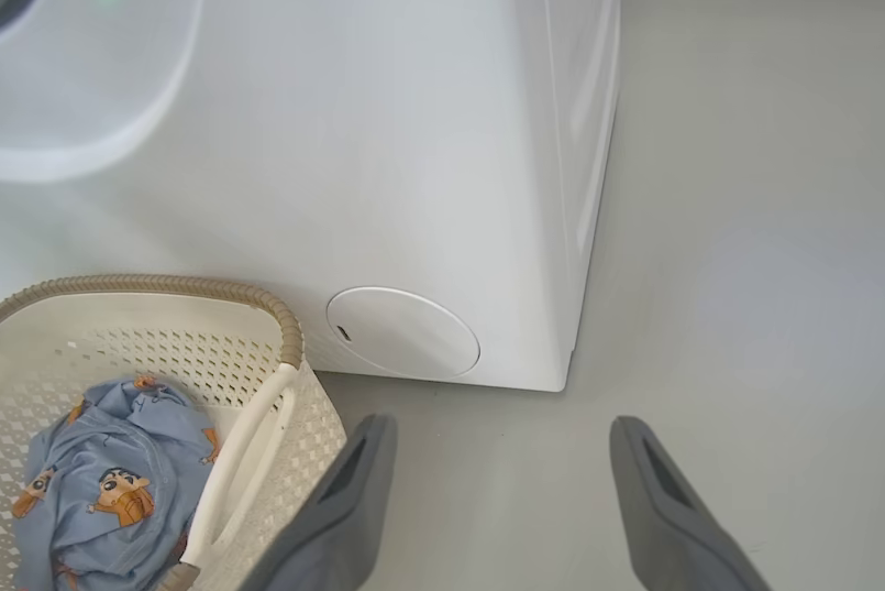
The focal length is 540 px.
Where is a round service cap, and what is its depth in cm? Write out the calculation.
Pixel: (404, 332)
Endpoints: (328, 304), (476, 362)
Span in the image = √((476 - 328)² + (362 - 304)²) = 159 px
Real span ≈ 10.8 cm
Distance from the camera = focal length · real span / span in the image = 540 · 10.8 / 159 = 36.7 cm
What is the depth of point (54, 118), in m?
0.287
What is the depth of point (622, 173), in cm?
53.0
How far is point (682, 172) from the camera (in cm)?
51.4
